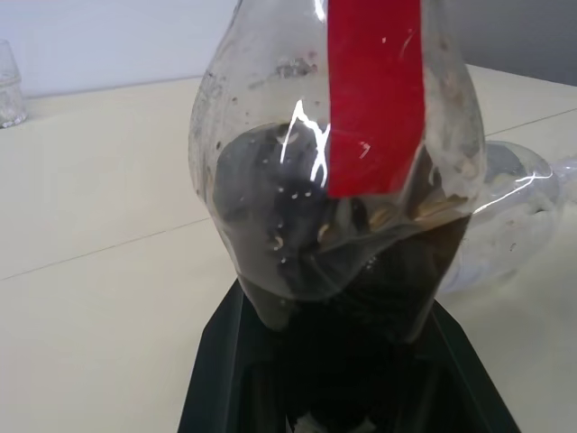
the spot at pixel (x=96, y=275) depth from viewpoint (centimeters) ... 19.3
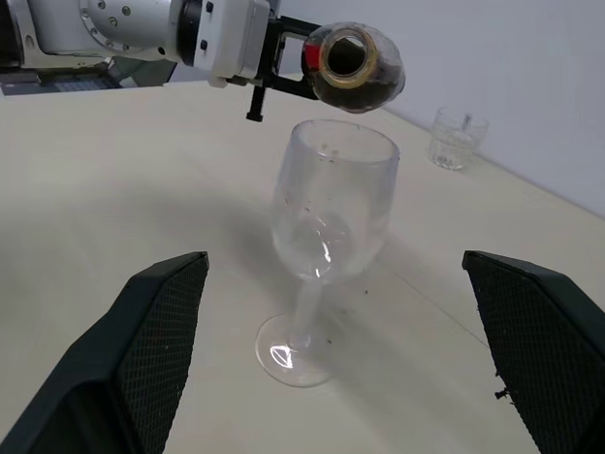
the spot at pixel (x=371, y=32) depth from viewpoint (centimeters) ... 20.9
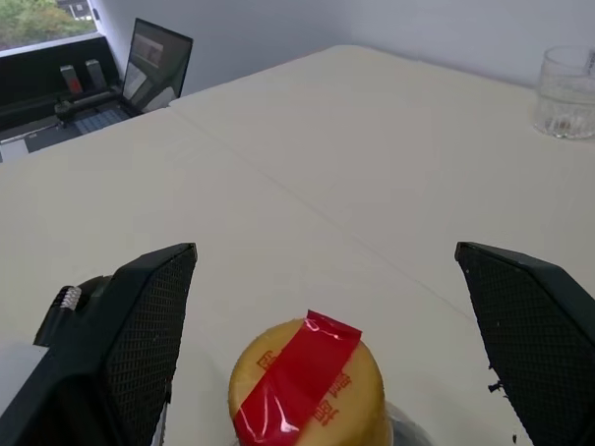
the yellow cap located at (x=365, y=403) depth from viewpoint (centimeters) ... 9.6
